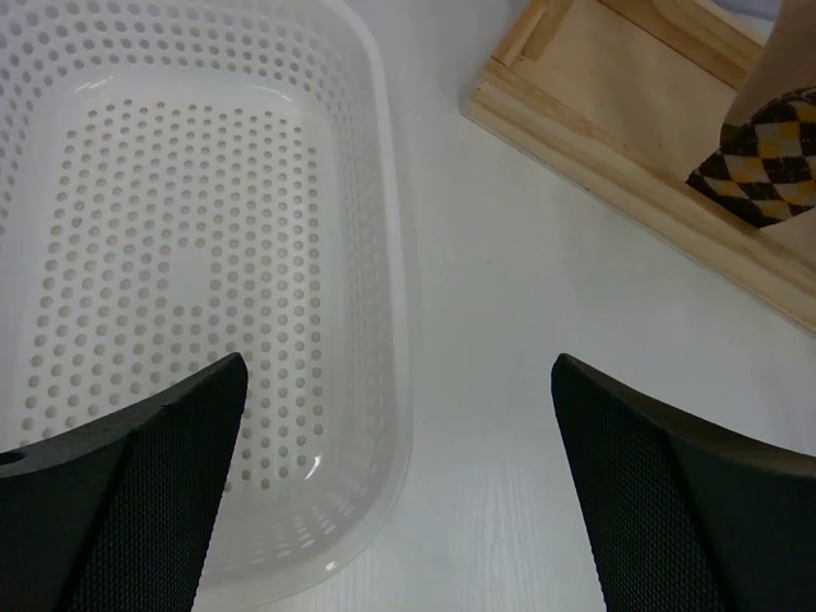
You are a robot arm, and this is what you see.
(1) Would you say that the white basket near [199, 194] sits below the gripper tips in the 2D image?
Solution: No
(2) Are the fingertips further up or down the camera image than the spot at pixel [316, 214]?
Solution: Down
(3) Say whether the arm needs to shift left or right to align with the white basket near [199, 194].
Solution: Left
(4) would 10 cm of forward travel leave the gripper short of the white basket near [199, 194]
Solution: Yes
